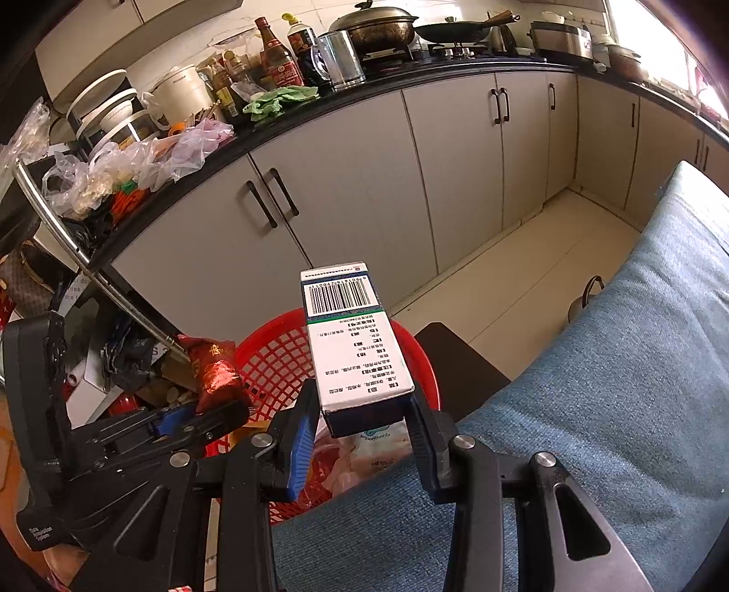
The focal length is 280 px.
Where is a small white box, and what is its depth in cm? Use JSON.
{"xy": [360, 369], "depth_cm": 10.5}
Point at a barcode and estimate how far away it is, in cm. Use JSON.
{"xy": [353, 293], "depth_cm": 13.0}
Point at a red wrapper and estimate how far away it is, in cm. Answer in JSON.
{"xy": [213, 358], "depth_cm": 17.0}
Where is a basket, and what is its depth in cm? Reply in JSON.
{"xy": [274, 362], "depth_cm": 28.2}
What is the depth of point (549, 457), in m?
0.06
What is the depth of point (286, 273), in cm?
69.4
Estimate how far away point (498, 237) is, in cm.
106.6
